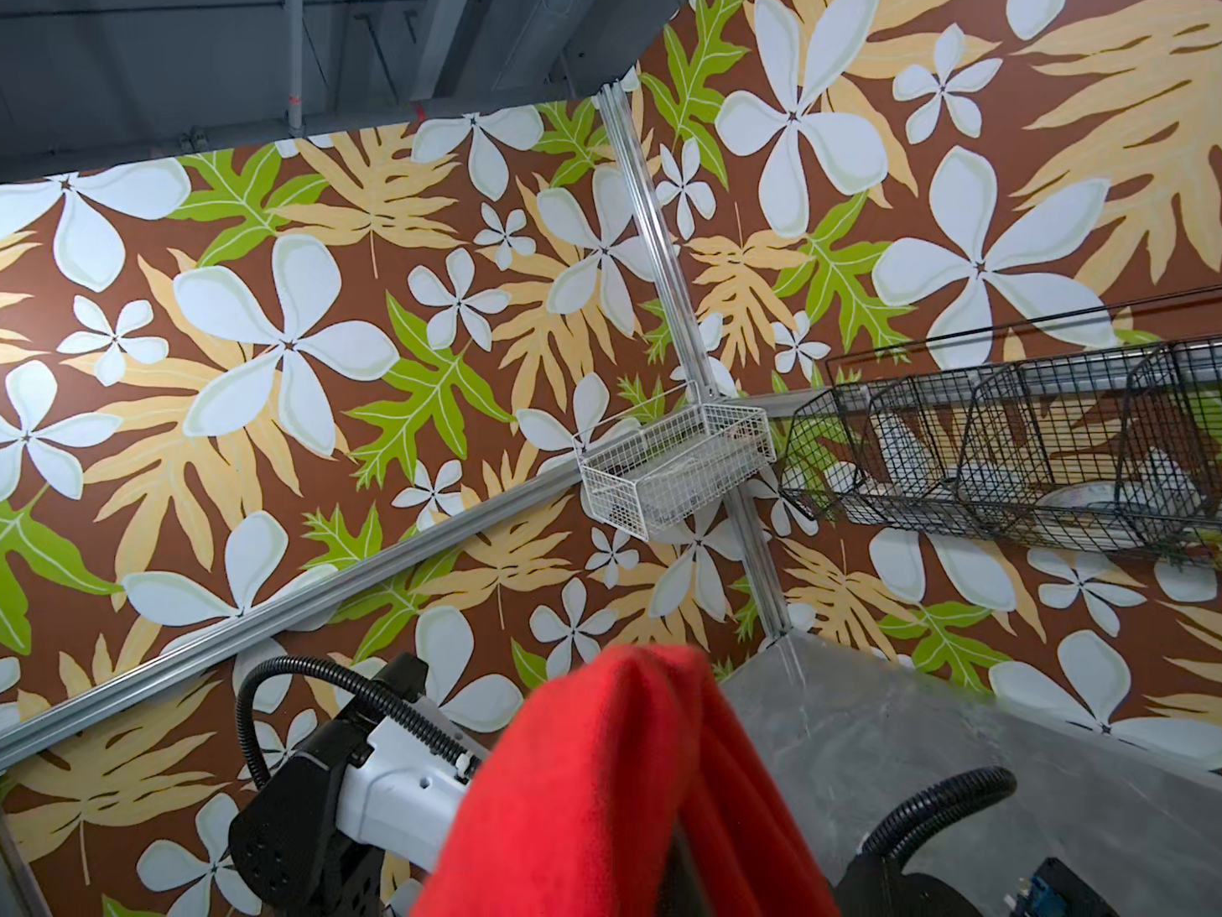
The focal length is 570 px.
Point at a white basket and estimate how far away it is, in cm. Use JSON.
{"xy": [687, 467], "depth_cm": 80.8}
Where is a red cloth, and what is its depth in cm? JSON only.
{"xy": [625, 751], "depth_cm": 8.2}
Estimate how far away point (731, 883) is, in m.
0.087
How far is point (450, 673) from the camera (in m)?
0.796
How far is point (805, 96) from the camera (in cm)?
67.9
